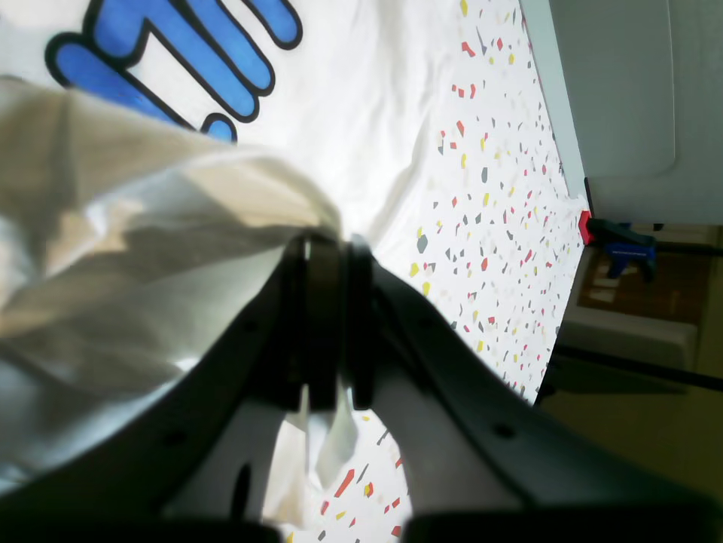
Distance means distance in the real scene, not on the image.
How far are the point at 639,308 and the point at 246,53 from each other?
1.796 metres

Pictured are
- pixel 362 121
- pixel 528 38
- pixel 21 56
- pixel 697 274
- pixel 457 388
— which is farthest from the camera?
pixel 697 274

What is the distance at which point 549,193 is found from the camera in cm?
50.6

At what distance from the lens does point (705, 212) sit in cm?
56.2

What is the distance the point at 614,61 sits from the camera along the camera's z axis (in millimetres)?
459

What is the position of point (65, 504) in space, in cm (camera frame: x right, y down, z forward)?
(-3.3, 2.6, 4.4)

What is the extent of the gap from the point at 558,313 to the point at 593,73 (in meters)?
0.302

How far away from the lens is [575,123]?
0.537 metres

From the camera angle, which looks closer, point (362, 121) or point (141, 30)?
point (141, 30)

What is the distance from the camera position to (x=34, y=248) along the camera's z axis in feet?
0.371

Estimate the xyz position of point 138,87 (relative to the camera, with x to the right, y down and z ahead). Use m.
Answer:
(-0.085, -0.070, 0.152)

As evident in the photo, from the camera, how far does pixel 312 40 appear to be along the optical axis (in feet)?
0.706

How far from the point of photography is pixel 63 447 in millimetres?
117

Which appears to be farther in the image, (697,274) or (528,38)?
(697,274)

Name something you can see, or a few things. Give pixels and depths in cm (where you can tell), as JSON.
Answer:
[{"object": "blue letters", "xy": [184, 45], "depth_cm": 16.4}, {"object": "shirt", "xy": [80, 227]}]

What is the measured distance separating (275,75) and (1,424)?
0.176 m

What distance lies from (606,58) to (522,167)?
6.26 inches

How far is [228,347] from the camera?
7.4 centimetres
